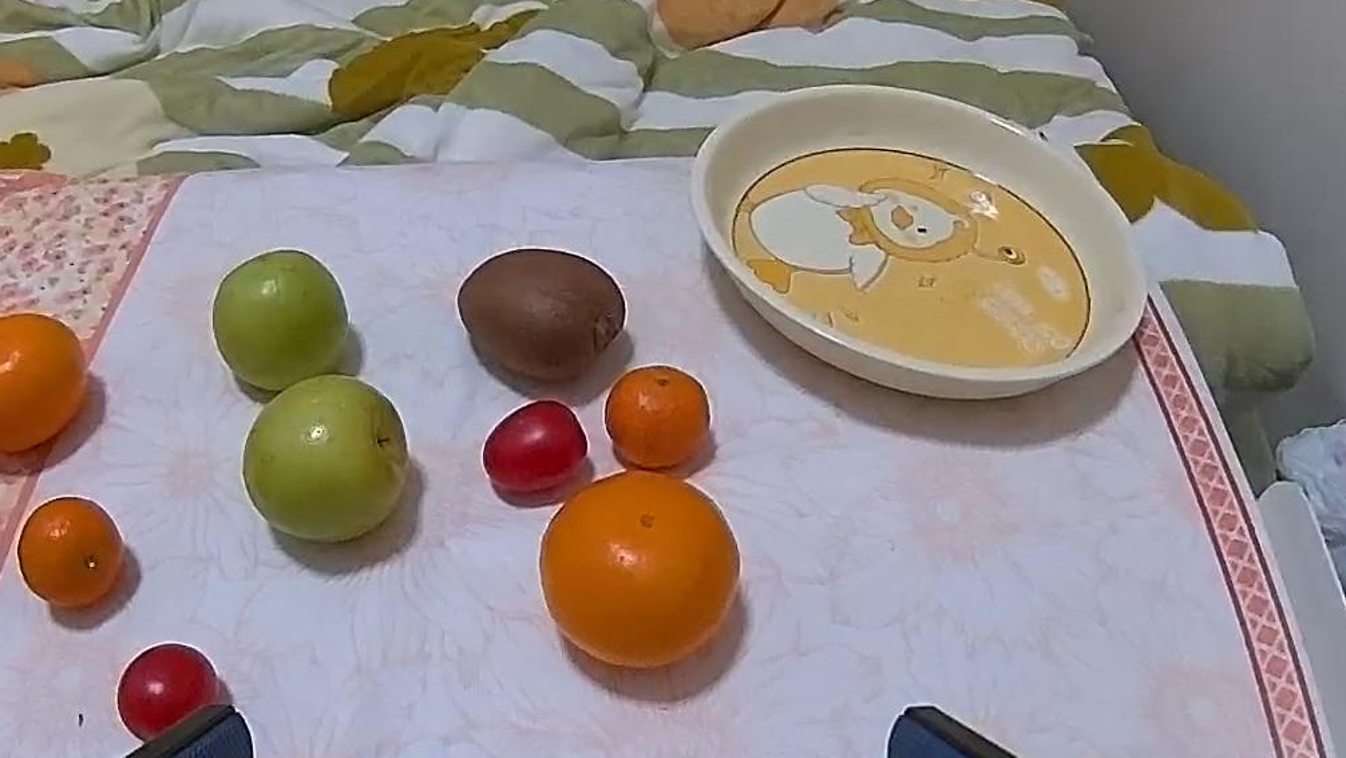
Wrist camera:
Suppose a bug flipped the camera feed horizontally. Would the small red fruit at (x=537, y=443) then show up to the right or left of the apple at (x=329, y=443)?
left
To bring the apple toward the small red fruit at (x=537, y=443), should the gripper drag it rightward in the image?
yes
